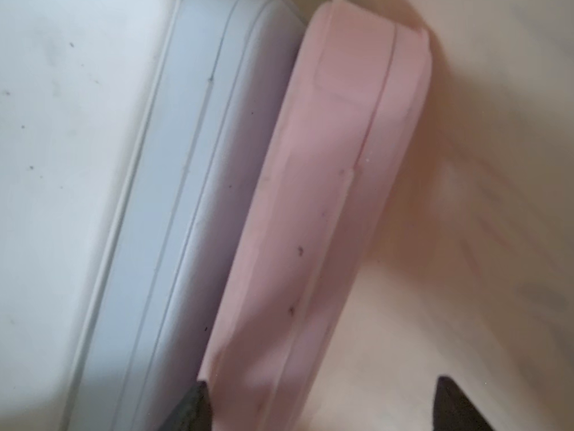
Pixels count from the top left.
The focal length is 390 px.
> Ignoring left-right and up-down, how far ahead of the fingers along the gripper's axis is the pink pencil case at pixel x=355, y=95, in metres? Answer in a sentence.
Along the tool axis, the pink pencil case at pixel x=355, y=95 sits beyond the tool tip by 0.030 m.
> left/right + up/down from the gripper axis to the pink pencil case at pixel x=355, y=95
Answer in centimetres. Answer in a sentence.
In the gripper frame, pointing the fingers straight at the pink pencil case at pixel x=355, y=95 calls for a shift of 1.0 cm to the right and 6.1 cm up.
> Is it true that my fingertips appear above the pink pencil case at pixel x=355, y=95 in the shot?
No.
